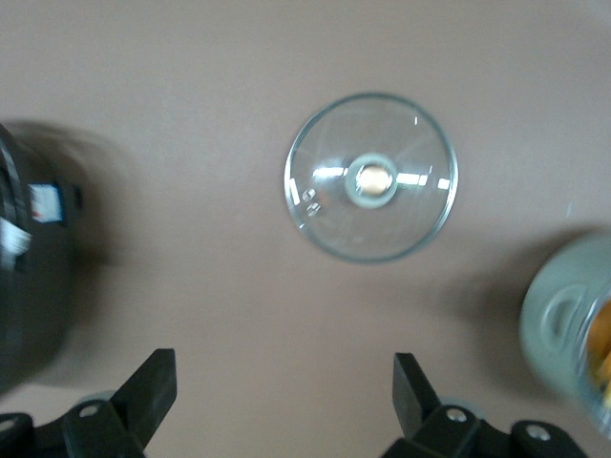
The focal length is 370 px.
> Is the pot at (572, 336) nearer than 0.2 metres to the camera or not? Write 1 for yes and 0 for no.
0
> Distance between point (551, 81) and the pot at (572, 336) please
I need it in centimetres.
33.6
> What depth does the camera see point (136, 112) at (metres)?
0.536
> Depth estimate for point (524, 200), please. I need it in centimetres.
51.8
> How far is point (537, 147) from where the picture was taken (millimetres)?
509
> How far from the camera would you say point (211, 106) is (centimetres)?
52.9
